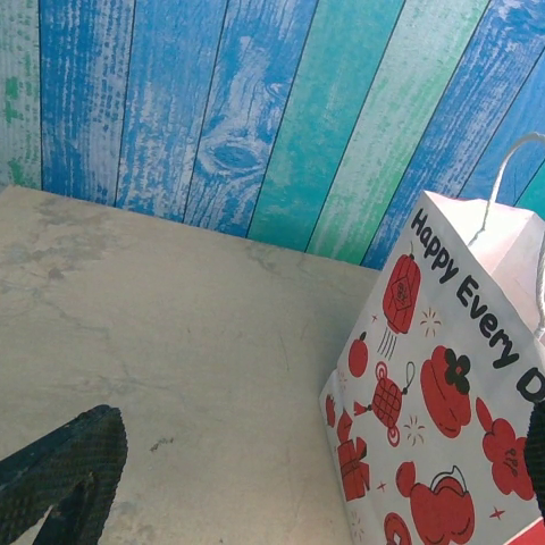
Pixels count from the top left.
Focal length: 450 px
Q1. I need the distance from the fingertips to the bag at pixel <439, 377>. [m]
A1. roughly 0.215 m

